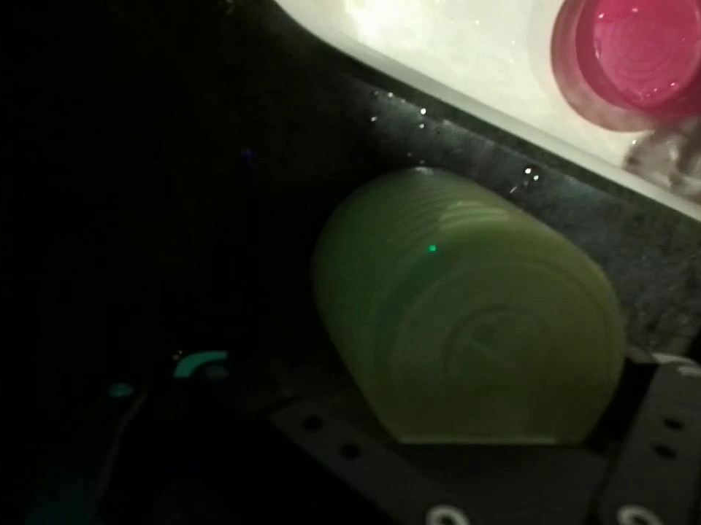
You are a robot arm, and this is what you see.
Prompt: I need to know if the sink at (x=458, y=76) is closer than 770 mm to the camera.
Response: Yes.

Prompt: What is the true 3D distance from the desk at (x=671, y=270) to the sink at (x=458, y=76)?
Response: 232 mm.

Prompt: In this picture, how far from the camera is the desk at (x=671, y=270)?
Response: 205 mm.

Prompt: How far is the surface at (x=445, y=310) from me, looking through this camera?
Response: 119 mm.

